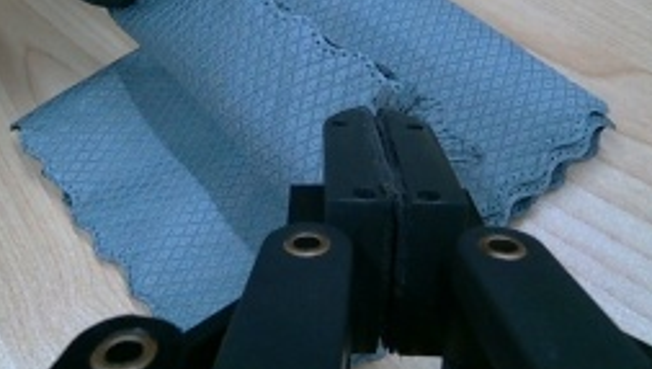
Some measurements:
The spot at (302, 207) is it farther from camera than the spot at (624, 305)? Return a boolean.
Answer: False
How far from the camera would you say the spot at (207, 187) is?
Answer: Roughly 150 mm
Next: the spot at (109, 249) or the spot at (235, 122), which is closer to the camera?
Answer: The spot at (235, 122)
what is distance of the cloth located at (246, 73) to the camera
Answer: Roughly 119 mm
